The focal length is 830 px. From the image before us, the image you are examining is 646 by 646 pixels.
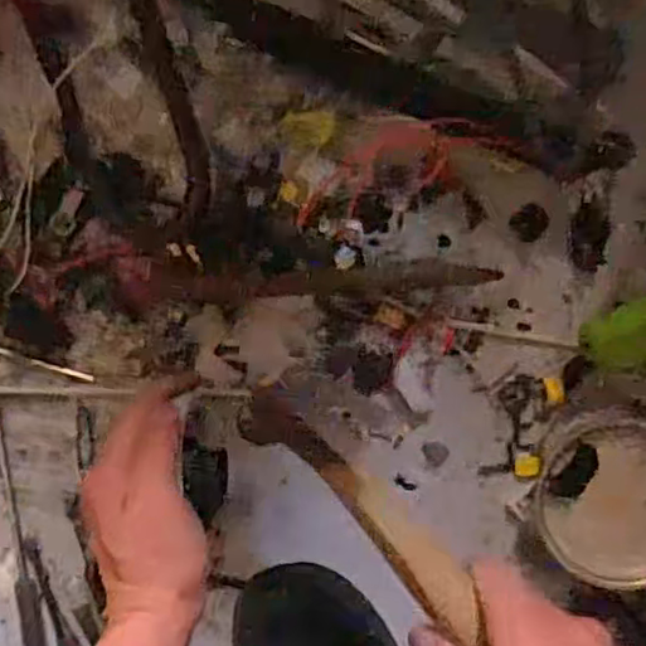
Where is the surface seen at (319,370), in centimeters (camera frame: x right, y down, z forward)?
(-0.3, 3.2, 54.4)

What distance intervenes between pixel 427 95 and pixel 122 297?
227 mm

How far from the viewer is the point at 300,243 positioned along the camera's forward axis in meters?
0.534

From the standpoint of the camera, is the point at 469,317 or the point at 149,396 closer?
the point at 149,396

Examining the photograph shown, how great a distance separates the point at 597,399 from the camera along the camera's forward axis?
567 millimetres

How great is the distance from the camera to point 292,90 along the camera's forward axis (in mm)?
514

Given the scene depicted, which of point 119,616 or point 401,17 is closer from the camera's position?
point 119,616

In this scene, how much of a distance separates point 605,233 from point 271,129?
22.7 centimetres

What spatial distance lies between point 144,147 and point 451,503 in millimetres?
306

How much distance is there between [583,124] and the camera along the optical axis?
53.9cm

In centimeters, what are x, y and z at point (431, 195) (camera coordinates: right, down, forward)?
(6.8, -8.1, 54.2)

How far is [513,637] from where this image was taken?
1.252 feet

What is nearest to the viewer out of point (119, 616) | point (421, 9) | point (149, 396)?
point (119, 616)

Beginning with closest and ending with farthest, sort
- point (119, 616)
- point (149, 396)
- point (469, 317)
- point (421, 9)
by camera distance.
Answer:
point (119, 616), point (149, 396), point (421, 9), point (469, 317)

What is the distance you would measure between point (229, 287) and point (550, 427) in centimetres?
23.5

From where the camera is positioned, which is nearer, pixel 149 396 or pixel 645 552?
pixel 149 396

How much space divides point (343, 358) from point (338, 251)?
0.070 meters

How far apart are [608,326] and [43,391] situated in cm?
37.2

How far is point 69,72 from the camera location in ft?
1.618

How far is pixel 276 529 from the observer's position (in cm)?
53.6

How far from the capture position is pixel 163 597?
0.407 metres

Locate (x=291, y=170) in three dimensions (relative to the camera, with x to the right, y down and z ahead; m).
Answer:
(-0.021, -0.095, 0.526)

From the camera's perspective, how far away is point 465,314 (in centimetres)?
55.9
